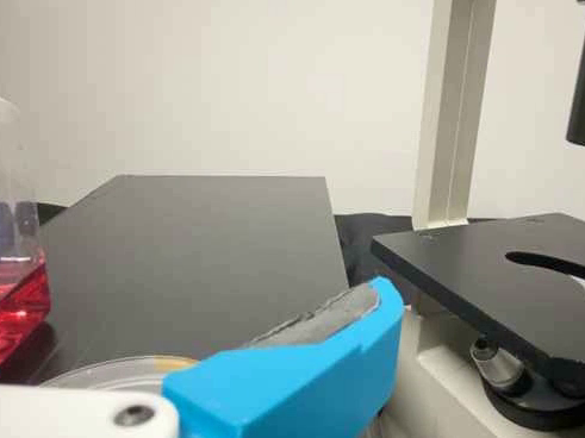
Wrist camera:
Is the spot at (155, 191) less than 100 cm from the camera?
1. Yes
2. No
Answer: 1
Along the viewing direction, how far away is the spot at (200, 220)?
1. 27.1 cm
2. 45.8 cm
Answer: 2
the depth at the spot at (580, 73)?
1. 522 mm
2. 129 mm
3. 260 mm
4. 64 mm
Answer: 3
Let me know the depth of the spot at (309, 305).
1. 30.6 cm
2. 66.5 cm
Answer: 1
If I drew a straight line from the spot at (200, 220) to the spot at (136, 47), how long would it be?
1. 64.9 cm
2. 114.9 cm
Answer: 1
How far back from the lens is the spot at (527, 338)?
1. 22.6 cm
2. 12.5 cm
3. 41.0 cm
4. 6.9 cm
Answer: 1
